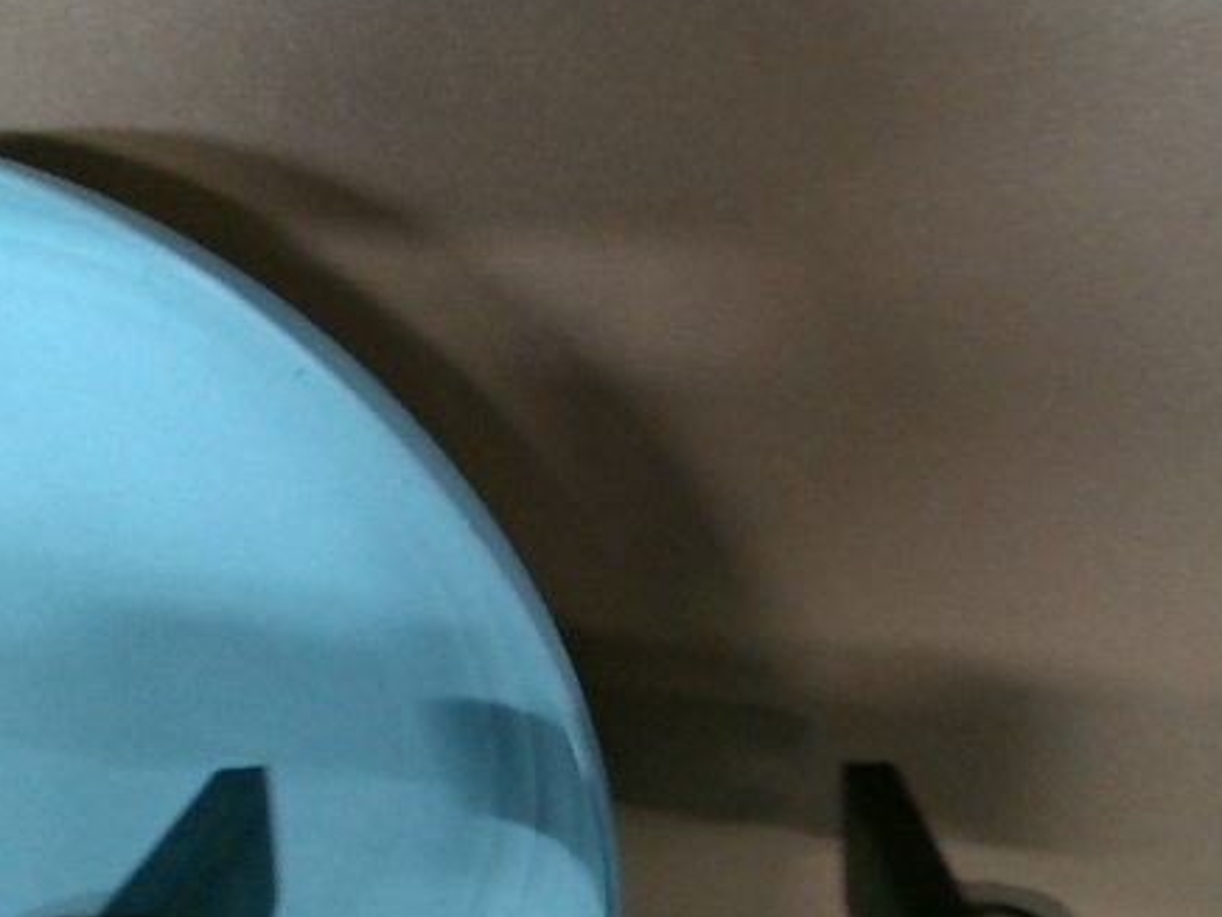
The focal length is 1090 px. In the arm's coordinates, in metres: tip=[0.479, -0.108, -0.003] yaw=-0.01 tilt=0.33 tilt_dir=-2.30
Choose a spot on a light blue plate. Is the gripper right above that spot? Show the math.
Light blue plate: at (85, 531)
Going straight down, the gripper lands at: (560, 789)
Gap right in the picture ≈ -0.077 m
Gap up in the picture ≈ 0.034 m
Picture right, in the arm's axes = (cos(yaw), sin(yaw)) = (cos(-0.01), sin(-0.01)) = (1.000, -0.010)
Picture up, in the arm's axes = (-sin(yaw), cos(yaw)) = (0.010, 1.000)
Move = gap right · picture right + gap up · picture up = -0.077 · (1.000, -0.010) + 0.034 · (0.010, 1.000) = (-0.077, 0.035) m
New position = tip + move = (0.479, -0.108) + (-0.077, 0.035) = (0.402, -0.073) m
Distance to move = √((-0.077)² + 0.035²) = 0.085 m
Lined up (within 0.02 m)? 0.085 ≥ 0.02, so no
